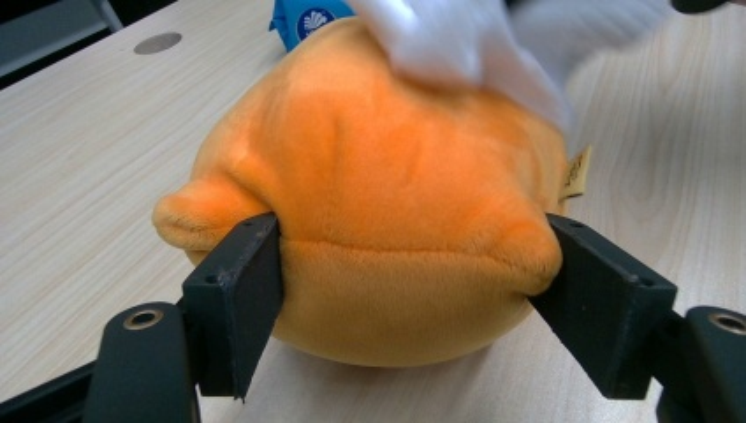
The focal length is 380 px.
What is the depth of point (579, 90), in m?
0.254
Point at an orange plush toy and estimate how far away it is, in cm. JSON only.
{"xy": [402, 170], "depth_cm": 7.7}
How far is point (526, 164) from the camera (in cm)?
8.4
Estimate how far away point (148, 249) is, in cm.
20.6
